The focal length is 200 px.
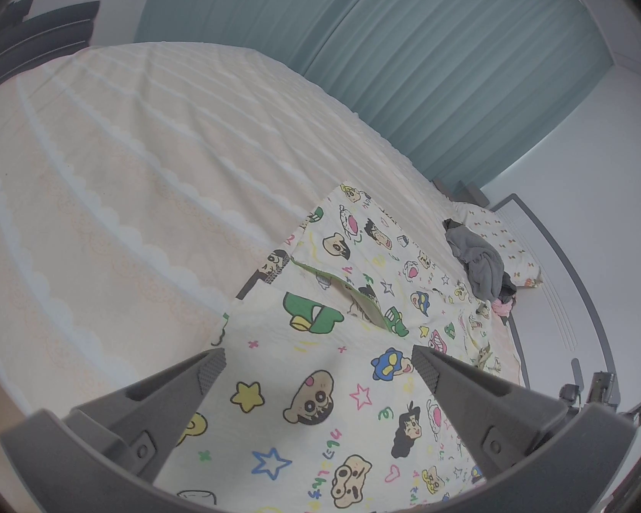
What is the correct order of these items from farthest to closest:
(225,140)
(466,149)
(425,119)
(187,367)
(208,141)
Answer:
1. (466,149)
2. (425,119)
3. (225,140)
4. (208,141)
5. (187,367)

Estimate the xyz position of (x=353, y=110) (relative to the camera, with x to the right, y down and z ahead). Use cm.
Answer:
(23.5, -102.7, 118.8)

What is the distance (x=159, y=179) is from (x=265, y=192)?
12.0 cm

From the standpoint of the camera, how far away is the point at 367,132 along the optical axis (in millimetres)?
840

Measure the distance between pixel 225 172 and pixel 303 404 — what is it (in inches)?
9.63

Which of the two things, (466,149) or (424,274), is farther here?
(466,149)

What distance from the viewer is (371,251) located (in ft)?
0.93

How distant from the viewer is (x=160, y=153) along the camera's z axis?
0.16 m

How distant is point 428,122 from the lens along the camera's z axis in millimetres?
1148

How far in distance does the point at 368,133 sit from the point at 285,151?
27.85 inches

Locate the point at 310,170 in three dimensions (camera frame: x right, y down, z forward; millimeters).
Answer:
(-17, -145, 319)

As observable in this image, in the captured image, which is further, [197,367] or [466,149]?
[466,149]

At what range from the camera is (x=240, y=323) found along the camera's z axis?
117 mm

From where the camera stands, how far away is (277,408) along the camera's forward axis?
0.381 feet

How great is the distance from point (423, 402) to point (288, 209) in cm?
28.9

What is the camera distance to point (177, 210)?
150 millimetres

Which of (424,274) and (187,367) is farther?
(424,274)

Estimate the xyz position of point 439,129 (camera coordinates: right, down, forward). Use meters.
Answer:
(0.882, -0.931, 1.165)

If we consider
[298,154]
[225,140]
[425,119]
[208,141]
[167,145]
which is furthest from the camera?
[425,119]

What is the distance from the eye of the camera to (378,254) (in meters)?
0.29

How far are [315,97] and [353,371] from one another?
3.066 ft

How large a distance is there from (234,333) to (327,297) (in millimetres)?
99

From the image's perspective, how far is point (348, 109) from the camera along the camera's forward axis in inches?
37.43
